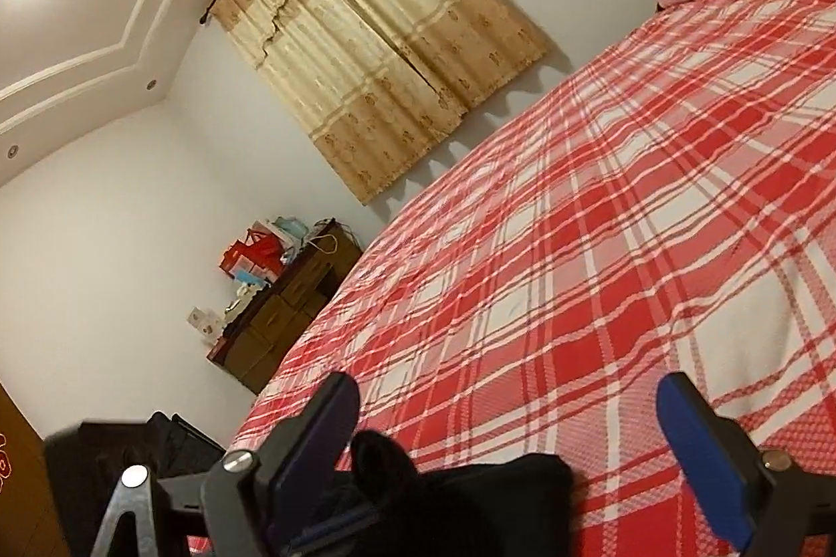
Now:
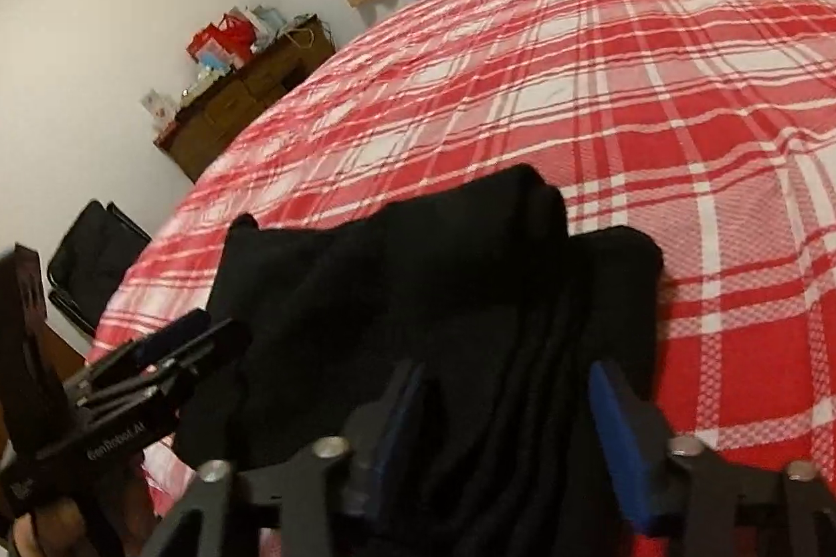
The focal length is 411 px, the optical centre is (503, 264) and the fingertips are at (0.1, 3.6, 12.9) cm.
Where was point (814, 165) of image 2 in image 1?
[690, 348]
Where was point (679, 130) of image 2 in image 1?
[600, 329]
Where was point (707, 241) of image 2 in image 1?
[611, 442]
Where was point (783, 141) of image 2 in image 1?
[672, 323]
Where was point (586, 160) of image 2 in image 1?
[531, 380]
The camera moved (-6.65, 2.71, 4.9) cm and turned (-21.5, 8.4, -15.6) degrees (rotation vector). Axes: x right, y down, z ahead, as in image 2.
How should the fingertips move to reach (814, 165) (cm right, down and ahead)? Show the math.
In image 1: (690, 348)
Lens distortion: too large to triangulate
Estimated depth ≈ 11.8 cm
Right of the camera ≈ 11.7 cm
Down from the camera ≈ -3.7 cm
Offset = (right, down, depth) − fingertips = (11.7, -3.7, 11.8) − (0.1, 3.6, 12.9) = (11.6, -7.3, -1.1) cm
Between the fingers? no
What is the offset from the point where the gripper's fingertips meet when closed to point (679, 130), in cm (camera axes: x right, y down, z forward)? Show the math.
In image 1: (600, 329)
Lens distortion: too large to triangulate
Estimated depth ≈ 18.4 cm
Right of the camera ≈ 8.8 cm
Down from the camera ≈ -6.8 cm
Offset = (right, down, depth) − fingertips = (8.8, -6.8, 18.4) − (0.1, 3.6, 12.9) = (8.7, -10.4, 5.5) cm
Between the fingers? no
